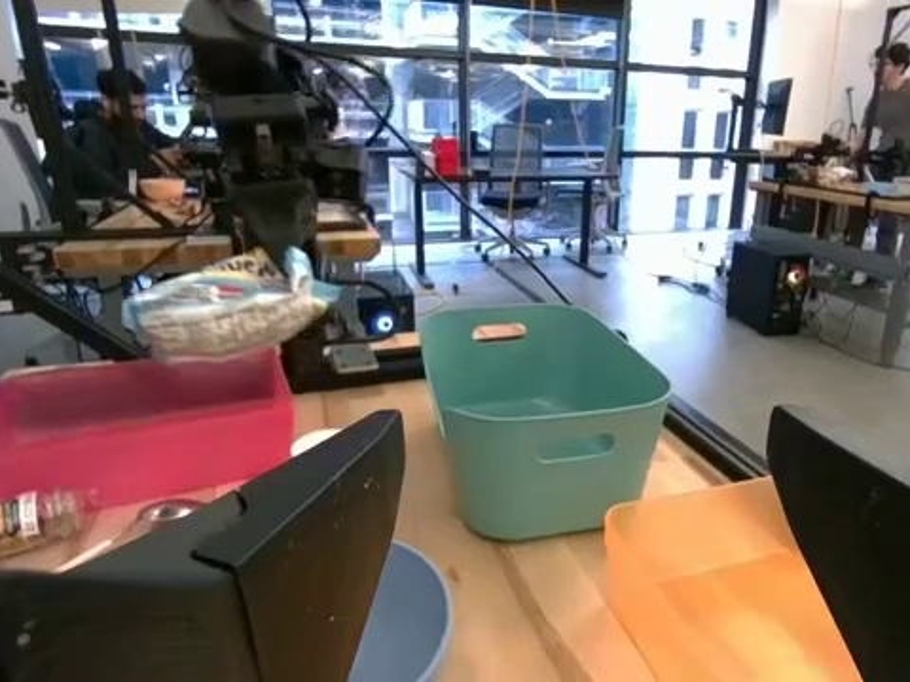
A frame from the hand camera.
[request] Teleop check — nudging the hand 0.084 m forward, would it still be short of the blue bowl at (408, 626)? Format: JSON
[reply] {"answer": true}
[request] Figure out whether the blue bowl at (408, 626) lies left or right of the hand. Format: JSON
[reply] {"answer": "left"}
